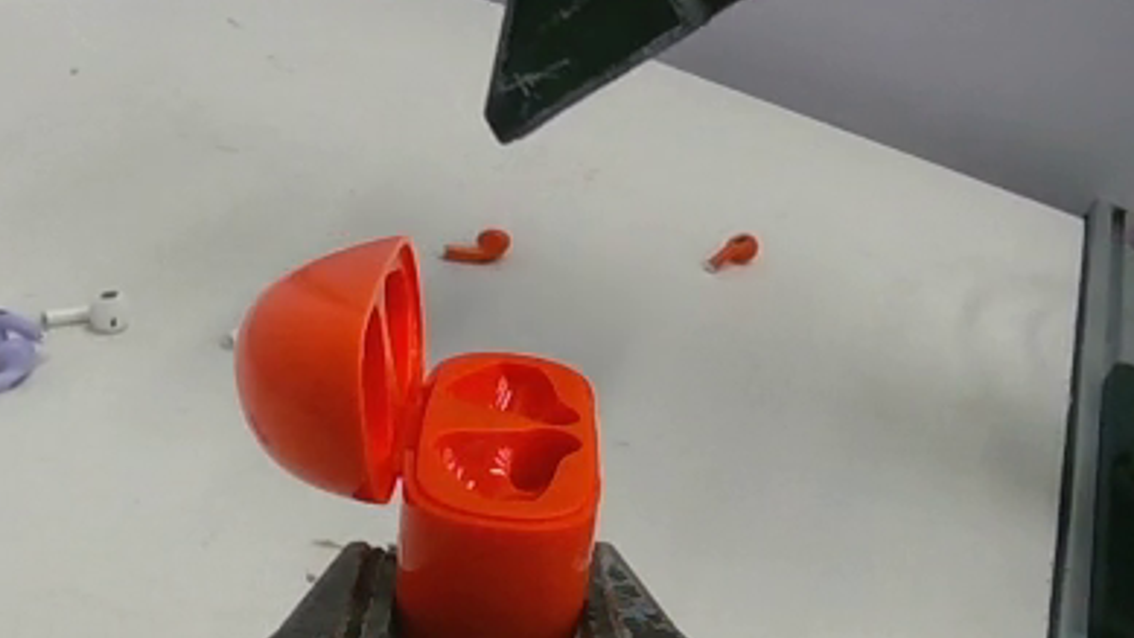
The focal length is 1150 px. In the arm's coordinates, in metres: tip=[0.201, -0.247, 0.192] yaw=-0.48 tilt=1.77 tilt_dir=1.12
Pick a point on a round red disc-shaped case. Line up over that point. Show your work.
Round red disc-shaped case: at (494, 438)
Where the gripper would land: (491, 572)
Offset right in the picture: about -0.005 m
Offset up in the picture: about -0.008 m (measured parallel to the ground, though from here the point appears above the landing spot)
Picture right, in the arm's axes = (cos(yaw), sin(yaw)) = (cos(-0.48), sin(-0.48)) = (0.887, -0.462)
Picture up, in the arm's axes = (-sin(yaw), cos(yaw)) = (0.462, 0.887)
Move = offset right * picture right + offset up * picture up = -0.005 * (0.887, -0.462) + (-0.008) * (0.462, 0.887) = (-0.008, -0.005) m
Goal = tip + move = (0.201, -0.247) + (-0.008, -0.005) = (0.193, -0.252) m
Length of the move = sqrt((-0.008)^2 + (-0.005)^2) = 0.009 m
Lined up already (within 0.02 m)? 0.009 < 0.02, so yes
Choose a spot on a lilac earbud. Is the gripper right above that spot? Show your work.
Lilac earbud: at (13, 356)
Where the gripper would land: (491, 572)
Offset right in the picture: about -0.152 m
Offset up in the picture: about 0.230 m
Picture right, in the arm's axes = (cos(yaw), sin(yaw)) = (cos(-0.48), sin(-0.48)) = (0.887, -0.462)
Picture up, in the arm's axes = (-sin(yaw), cos(yaw)) = (0.462, 0.887)
Move = offset right * picture right + offset up * picture up = -0.152 * (0.887, -0.462) + 0.230 * (0.462, 0.887) = (-0.029, 0.274) m
Goal = tip + move = (0.201, -0.247) + (-0.029, 0.274) = (0.172, 0.027) m
Length of the move = sqrt((-0.029)^2 + 0.274^2) = 0.276 m
Lined up (within 0.02 m)? 0.276 >= 0.02, so no
